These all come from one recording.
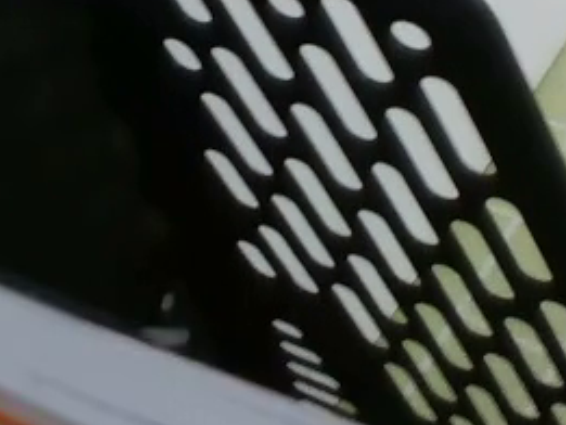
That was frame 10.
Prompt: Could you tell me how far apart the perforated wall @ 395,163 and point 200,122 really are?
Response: 5.0 centimeters

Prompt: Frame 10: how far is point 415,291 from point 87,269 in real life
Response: 7.7 centimeters

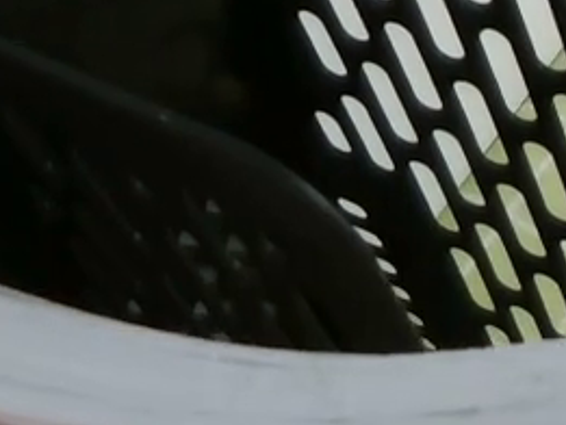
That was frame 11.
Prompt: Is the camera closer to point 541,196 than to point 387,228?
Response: yes

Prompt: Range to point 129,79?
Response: 28.4 centimeters

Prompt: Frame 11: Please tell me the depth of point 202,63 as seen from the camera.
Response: 30.5 centimeters

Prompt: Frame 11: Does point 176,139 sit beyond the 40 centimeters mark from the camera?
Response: no

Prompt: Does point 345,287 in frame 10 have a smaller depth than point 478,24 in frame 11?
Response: no

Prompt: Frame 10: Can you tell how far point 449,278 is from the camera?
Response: 29.8 centimeters

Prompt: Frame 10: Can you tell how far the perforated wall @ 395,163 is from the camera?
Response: 26.8 centimeters

